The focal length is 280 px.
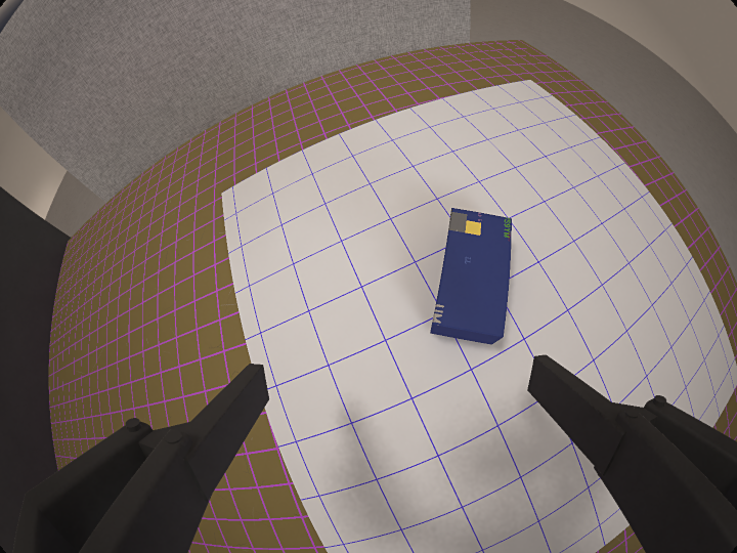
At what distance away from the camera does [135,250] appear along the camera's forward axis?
0.833 ft

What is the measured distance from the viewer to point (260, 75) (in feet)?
1.36

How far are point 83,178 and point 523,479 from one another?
867mm

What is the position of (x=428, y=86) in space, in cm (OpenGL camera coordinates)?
(6.8, 21.5, -26.6)

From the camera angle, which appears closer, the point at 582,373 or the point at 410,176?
the point at 582,373

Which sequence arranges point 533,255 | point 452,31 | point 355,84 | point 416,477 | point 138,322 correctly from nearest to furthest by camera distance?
point 416,477 → point 533,255 → point 138,322 → point 355,84 → point 452,31

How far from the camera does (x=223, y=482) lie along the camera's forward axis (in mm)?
148

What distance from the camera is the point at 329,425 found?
15.6 cm

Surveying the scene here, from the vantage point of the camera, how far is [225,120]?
31.6 centimetres

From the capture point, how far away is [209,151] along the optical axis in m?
0.29

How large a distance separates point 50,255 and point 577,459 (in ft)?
2.45

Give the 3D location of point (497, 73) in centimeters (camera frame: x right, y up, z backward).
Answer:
(16.2, 25.4, -26.5)

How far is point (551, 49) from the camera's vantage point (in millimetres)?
1420

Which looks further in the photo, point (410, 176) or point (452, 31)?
point (452, 31)

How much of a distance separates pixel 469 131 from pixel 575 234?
13.2 cm

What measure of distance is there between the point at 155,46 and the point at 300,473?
0.62 metres

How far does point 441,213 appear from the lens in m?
0.20

